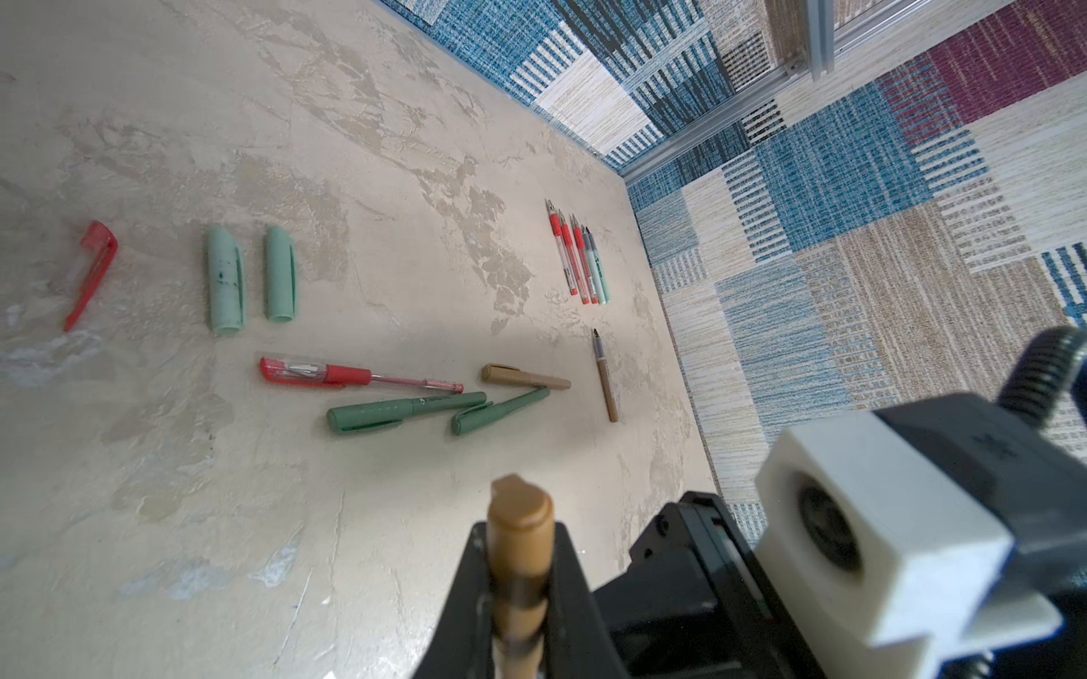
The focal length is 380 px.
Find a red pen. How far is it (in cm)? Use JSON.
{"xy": [568, 239], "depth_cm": 56.2}
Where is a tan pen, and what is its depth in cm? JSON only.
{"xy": [598, 343], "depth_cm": 53.9}
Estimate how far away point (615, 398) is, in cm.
54.3
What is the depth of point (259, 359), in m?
0.223
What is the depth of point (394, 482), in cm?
26.6
